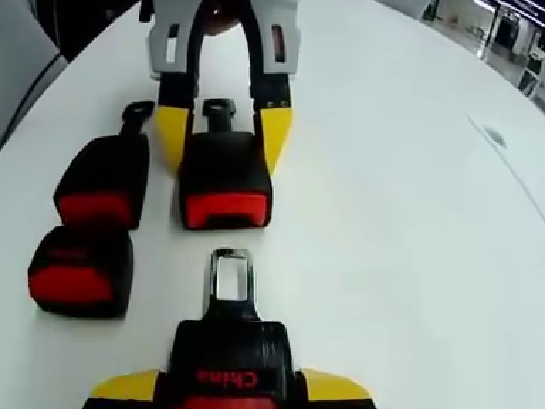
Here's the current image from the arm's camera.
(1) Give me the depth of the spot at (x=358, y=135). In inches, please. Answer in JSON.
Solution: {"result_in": 11.2}
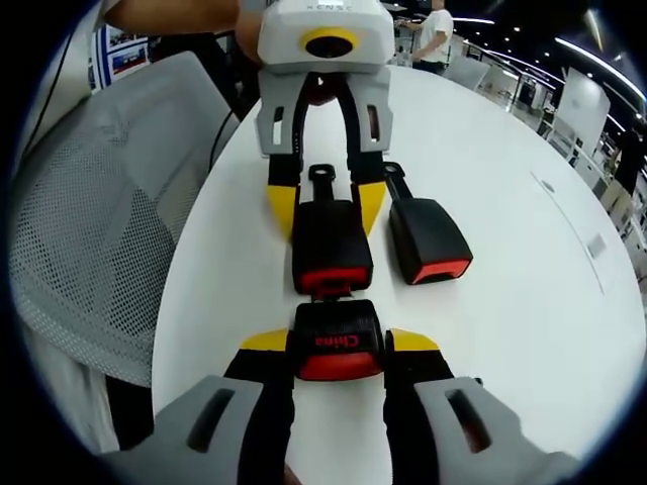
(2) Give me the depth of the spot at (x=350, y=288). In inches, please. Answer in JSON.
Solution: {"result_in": 5.6}
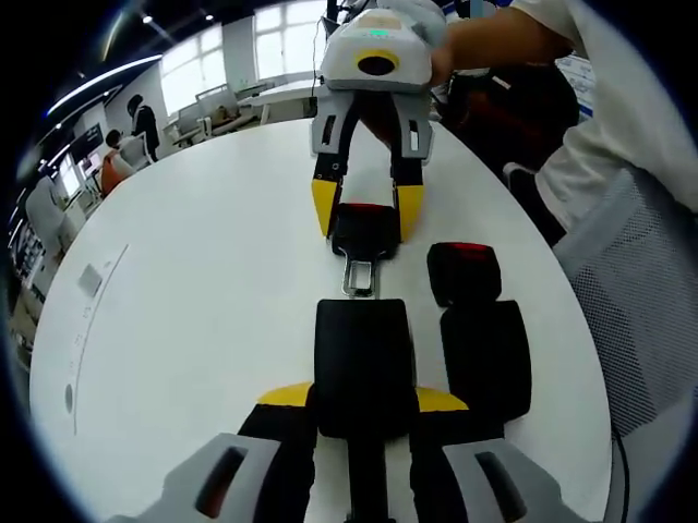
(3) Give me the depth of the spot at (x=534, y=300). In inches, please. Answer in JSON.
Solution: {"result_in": 6.3}
